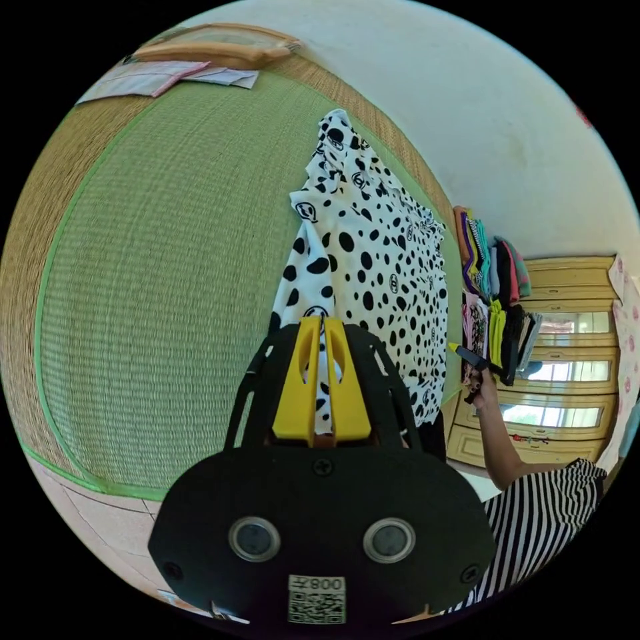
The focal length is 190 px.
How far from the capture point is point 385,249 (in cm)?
36.0

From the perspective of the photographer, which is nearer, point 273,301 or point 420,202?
point 273,301

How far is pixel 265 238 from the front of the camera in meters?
0.212

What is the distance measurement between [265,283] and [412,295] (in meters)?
0.357

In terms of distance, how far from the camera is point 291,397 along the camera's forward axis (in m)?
0.074

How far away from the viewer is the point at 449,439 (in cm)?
147.1

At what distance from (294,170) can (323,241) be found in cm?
13.1

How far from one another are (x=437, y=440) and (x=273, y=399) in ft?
2.453

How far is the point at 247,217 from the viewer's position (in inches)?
7.71

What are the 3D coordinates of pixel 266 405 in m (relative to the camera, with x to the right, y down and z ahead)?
(-0.023, 0.032, 0.070)

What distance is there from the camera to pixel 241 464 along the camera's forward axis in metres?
0.046

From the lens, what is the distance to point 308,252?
0.242 meters

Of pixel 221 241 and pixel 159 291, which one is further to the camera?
pixel 221 241

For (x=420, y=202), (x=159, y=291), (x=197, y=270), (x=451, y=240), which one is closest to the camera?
(x=159, y=291)

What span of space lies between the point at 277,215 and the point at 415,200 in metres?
0.529

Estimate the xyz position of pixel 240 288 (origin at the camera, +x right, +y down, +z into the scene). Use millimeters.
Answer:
(-92, -43, 195)

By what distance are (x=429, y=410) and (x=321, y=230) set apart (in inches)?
22.75

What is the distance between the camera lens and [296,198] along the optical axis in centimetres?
22.2

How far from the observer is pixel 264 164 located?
20.1 cm

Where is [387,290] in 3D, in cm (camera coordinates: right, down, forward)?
(12.8, -7.4, 35.9)

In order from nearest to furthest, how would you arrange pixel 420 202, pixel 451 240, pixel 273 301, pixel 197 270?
pixel 197 270 < pixel 273 301 < pixel 420 202 < pixel 451 240

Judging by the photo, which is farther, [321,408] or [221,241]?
[321,408]

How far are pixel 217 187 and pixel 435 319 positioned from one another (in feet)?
2.045
